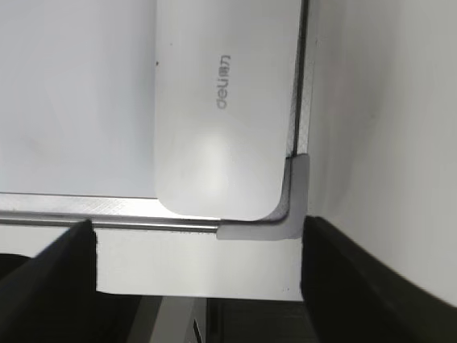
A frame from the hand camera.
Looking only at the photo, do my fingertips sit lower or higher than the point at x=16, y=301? Higher.
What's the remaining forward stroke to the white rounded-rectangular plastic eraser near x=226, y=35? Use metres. 0.10
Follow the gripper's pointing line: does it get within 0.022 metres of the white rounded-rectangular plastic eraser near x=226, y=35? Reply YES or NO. NO.
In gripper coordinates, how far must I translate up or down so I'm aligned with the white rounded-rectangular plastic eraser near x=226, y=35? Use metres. up by 0.05
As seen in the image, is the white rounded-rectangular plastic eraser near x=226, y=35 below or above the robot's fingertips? Above.
